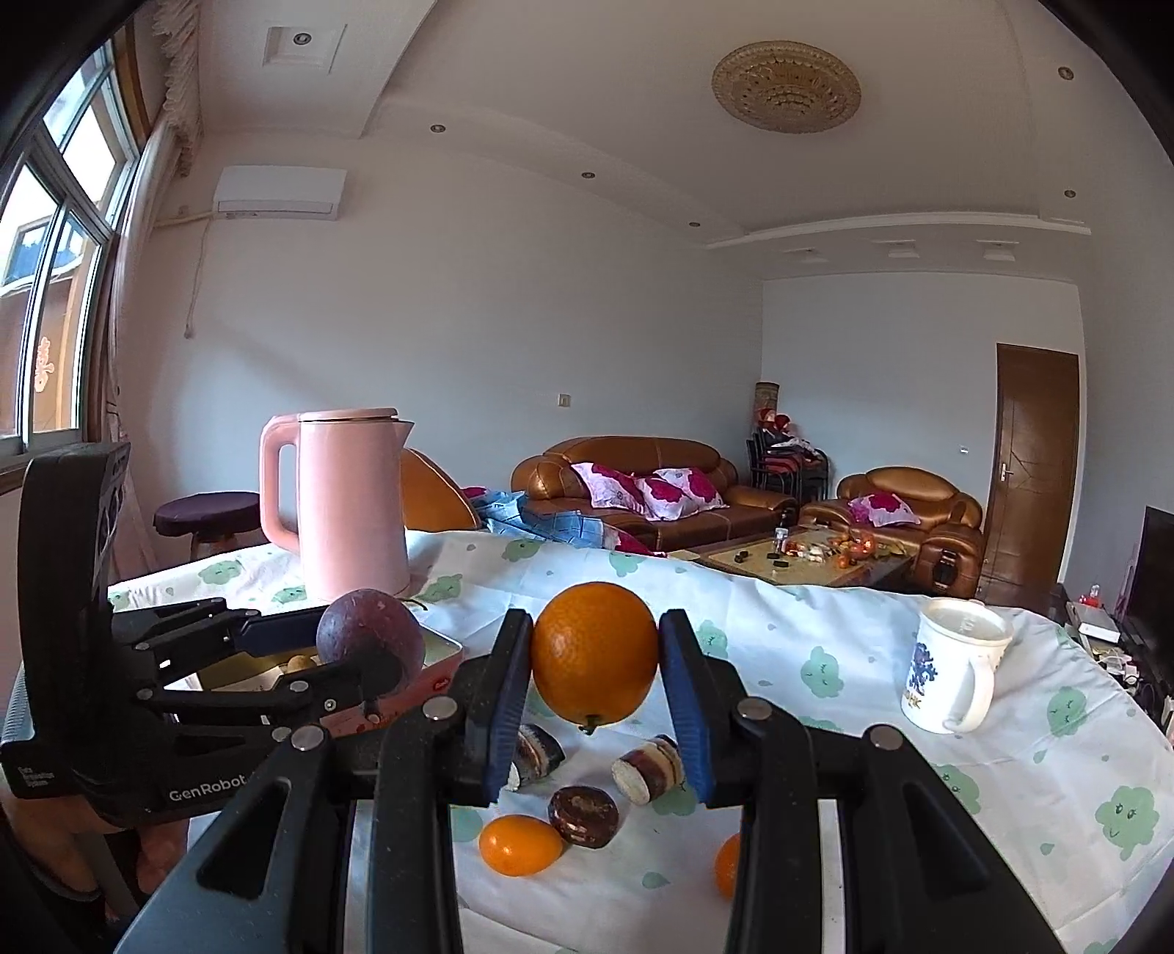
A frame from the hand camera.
Splitting the picture with one vertical line so the purple fruit at x=365, y=617 and the orange at x=593, y=647 land on different sides, which side gets the purple fruit at x=365, y=617: left or right? Format: JSON
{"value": "left"}
If depth keying removed only the more distant of the purple fruit at x=365, y=617 and the pink kettle, would the pink kettle disappear from the picture? Format: JSON
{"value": "yes"}
Were the wrist camera rolled upside down about its lens axis, would the purple fruit at x=365, y=617 show up to the right or left of the orange at x=593, y=647? Format: JSON
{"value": "right"}
Comparing closeness to the camera, which of these claims is a mistake: the purple fruit at x=365, y=617 is nearer or the orange at x=593, y=647 is nearer? Format: JSON
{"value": "the purple fruit is nearer"}
If the two were slid sideways, each keeping its distance from the camera, until they overlapped in the picture, which of the orange at x=593, y=647 or the pink kettle would be partly hidden? Format: JSON
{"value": "the pink kettle"}
